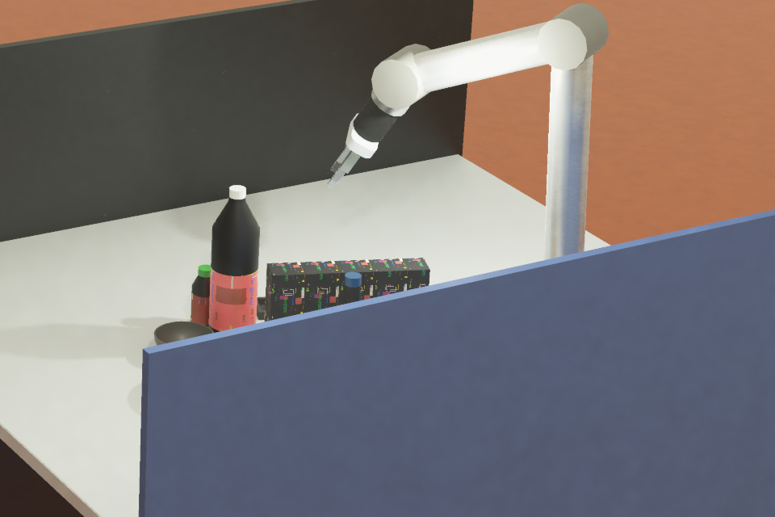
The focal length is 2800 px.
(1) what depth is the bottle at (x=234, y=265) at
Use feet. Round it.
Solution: 17
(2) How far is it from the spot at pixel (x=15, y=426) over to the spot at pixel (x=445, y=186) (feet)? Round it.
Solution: 5
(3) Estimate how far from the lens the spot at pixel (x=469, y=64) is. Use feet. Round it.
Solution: 17
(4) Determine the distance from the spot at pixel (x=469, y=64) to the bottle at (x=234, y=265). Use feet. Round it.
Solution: 2
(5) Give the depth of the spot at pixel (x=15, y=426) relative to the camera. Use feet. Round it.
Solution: 16
